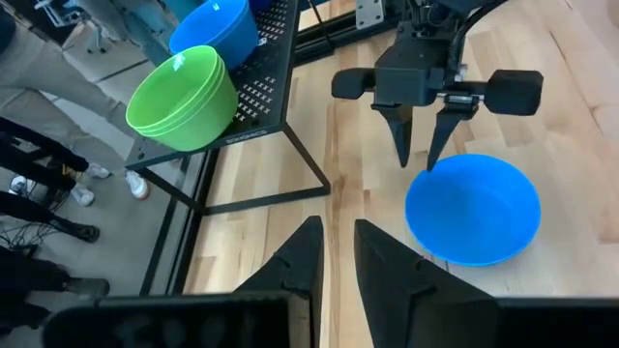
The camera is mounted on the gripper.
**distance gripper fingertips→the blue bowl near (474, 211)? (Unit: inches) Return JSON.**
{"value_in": 10.9}

